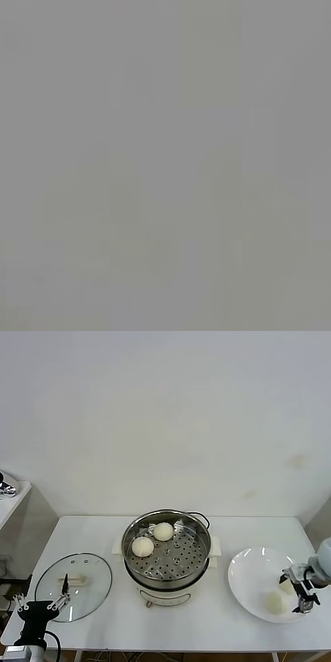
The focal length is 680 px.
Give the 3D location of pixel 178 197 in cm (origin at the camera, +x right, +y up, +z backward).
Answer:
(1.3, -3.4, -70.9)

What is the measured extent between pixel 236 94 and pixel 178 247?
0.546ft

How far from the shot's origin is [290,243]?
2.294ft

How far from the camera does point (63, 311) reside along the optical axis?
28.45 inches

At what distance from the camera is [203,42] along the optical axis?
70.5 cm

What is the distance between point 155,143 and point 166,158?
0.060 feet

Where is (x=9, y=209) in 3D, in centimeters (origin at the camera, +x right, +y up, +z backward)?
(-17.0, -4.8, -72.7)

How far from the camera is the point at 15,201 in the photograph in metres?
0.725

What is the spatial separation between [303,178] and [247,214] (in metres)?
0.065

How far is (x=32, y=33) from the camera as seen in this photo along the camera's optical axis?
2.366 feet

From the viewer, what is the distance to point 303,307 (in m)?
0.699

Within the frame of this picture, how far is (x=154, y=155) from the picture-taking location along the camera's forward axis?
0.711 m

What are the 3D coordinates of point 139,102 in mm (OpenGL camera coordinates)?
(-28, 64, -712)

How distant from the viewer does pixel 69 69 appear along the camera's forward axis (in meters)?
0.718

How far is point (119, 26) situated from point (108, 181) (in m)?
0.159

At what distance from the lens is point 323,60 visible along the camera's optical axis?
69.3 cm
